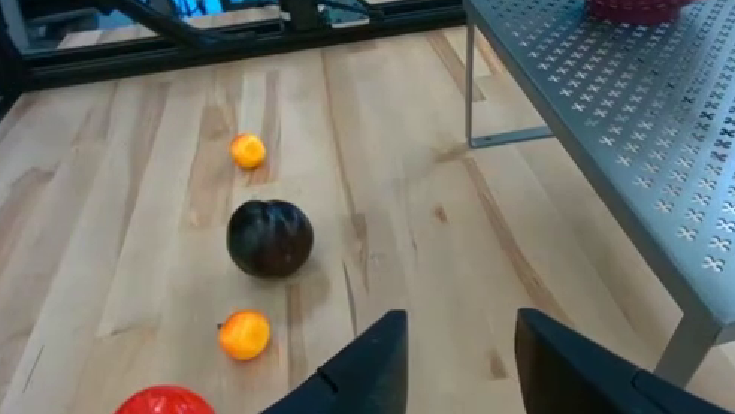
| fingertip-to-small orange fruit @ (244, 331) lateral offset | 12.4 cm to the left. |
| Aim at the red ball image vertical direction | Down. |
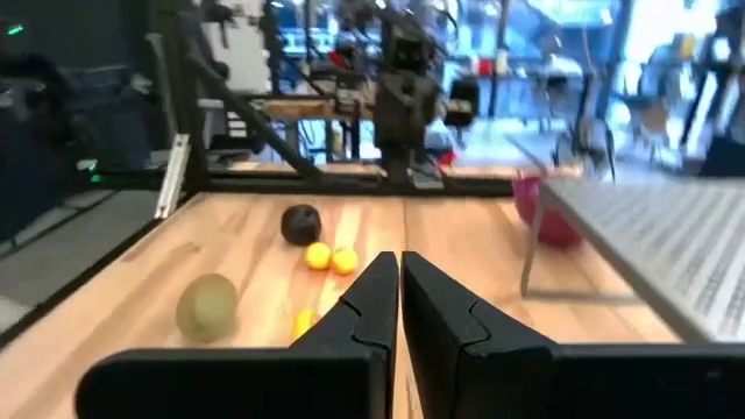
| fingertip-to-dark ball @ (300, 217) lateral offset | 10.5 cm to the left. |
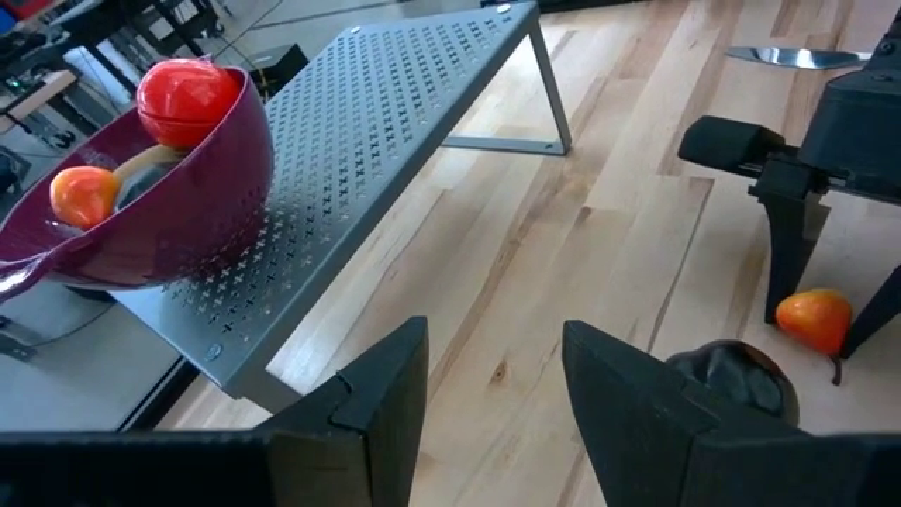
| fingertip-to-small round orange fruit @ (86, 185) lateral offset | 19.7 cm to the left. |
